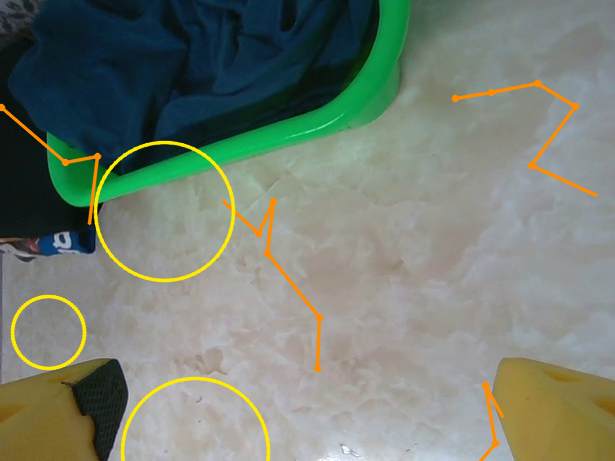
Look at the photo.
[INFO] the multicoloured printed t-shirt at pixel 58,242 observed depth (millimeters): 482
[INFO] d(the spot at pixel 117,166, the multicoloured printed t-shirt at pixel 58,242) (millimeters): 170
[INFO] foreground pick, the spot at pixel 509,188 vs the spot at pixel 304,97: spot at pixel 509,188
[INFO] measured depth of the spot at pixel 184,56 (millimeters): 406
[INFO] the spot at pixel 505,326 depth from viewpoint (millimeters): 245
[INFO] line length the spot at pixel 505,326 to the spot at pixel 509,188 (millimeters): 90
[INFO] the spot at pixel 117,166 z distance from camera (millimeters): 396
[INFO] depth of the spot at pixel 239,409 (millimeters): 360
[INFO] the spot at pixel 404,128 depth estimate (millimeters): 288
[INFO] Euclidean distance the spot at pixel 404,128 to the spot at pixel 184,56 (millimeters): 263
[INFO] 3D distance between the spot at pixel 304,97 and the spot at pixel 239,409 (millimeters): 292
